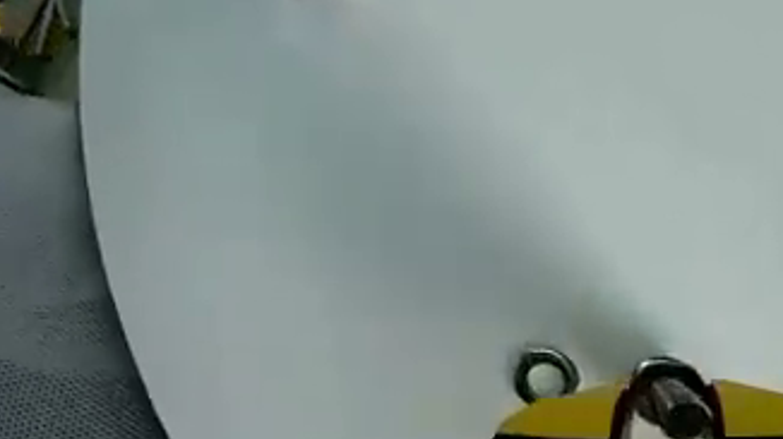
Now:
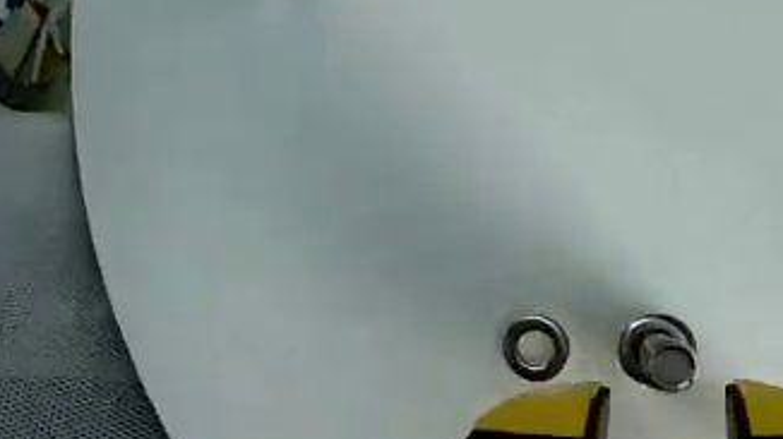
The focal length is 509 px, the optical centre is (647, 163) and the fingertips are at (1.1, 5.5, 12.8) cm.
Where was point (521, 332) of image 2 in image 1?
[532, 364]
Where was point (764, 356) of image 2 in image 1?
[753, 366]
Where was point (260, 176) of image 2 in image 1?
[272, 187]
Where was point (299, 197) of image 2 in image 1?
[311, 212]
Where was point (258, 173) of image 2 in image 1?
[270, 185]
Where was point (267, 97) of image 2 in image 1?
[282, 108]
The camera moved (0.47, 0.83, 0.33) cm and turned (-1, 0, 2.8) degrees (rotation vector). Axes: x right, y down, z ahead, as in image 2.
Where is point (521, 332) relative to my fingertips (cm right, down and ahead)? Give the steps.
Match in image 1: (532, 364)
Lens distortion: too large to triangulate
Depth by eye ~ 13.7 cm
Right of the camera ~ -3.6 cm
Down from the camera ~ 4.9 cm
From the fingertips = (right, down, depth) - fingertips = (-3.6, 4.9, 13.7) - (1.1, 5.5, 12.8) = (-4.7, -0.6, 0.9) cm
Between the fingers? maybe
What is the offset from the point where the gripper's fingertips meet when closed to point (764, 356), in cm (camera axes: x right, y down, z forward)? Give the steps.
Match in image 1: (753, 366)
Lens distortion: too large to triangulate
Depth by eye ~ 13.7 cm
Right of the camera ~ 3.4 cm
Down from the camera ~ 5.6 cm
From the fingertips = (right, down, depth) - fingertips = (3.4, 5.6, 13.7) - (1.1, 5.5, 12.8) = (2.3, 0.1, 0.9) cm
Between the fingers? maybe
